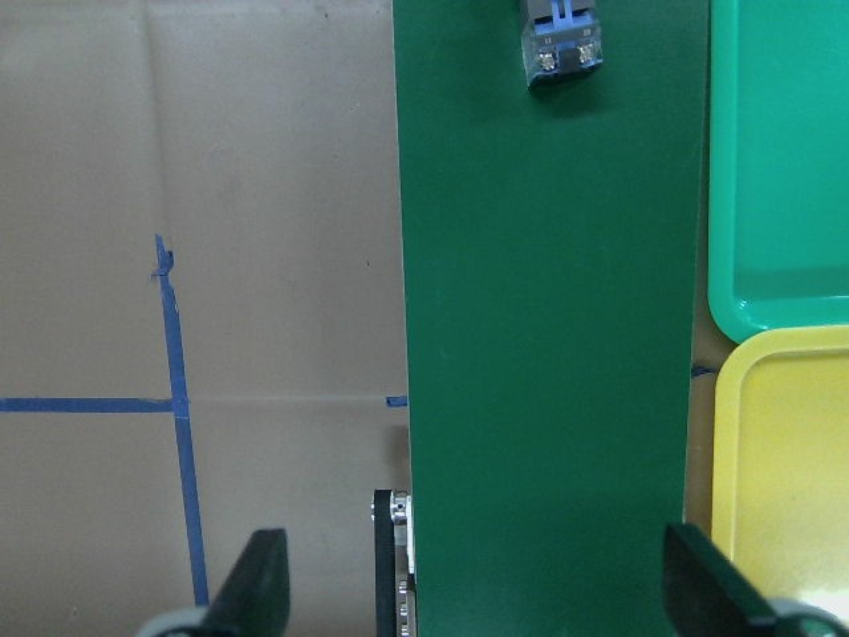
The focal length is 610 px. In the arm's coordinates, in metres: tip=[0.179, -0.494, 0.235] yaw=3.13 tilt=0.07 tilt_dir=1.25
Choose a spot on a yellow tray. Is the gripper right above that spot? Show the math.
Yellow tray: at (783, 385)
Going straight down, the gripper lands at: (457, 381)
Offset right in the image ≈ 0.208 m
Offset up in the image ≈ -0.022 m
Image right, in the arm's axes = (cos(yaw), sin(yaw)) = (cos(3.13), sin(3.13)) = (-1.000, 0.012)
Image up, in the arm's axes = (-sin(yaw), cos(yaw)) = (-0.012, -1.000)
Move = offset right × image right + offset up × image up = 0.208 × (-1.000, 0.012) + (-0.022) × (-0.012, -1.000) = (-0.208, 0.024) m
Goal = tip + move = (0.179, -0.494) + (-0.208, 0.024) = (-0.029, -0.470) m
Length of the move = √((-0.208)² + 0.024²) = 0.209 m
Lined up (within 0.02 m)? 0.209 ≥ 0.02, so no
